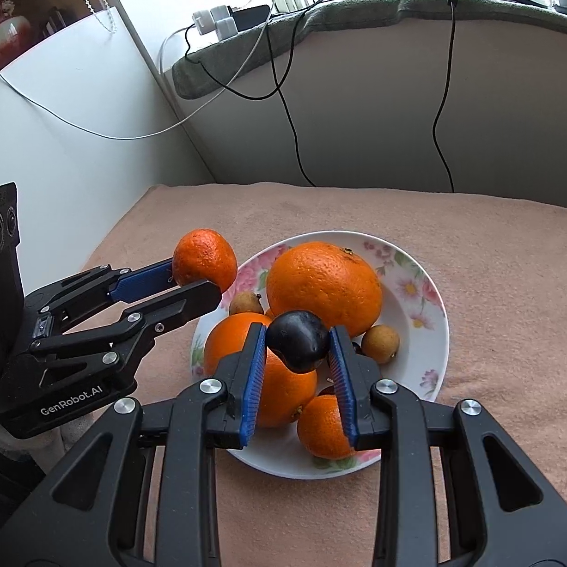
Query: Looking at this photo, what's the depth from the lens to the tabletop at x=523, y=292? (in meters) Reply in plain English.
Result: The distance between the lens and the tabletop at x=523, y=292 is 0.16 meters.
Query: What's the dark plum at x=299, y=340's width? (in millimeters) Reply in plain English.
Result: Measured across, the dark plum at x=299, y=340 comes to 25 millimeters.
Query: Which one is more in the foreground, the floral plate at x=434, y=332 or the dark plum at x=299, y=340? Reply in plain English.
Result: Of the floral plate at x=434, y=332 and the dark plum at x=299, y=340, the one in front from the camera's view is the dark plum.
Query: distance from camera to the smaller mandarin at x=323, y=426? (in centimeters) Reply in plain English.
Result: The smaller mandarin at x=323, y=426 sits 12 centimeters from the camera.
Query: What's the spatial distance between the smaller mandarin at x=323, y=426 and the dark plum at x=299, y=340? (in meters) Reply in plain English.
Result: The direct distance between the smaller mandarin at x=323, y=426 and the dark plum at x=299, y=340 works out to 0.05 meters.
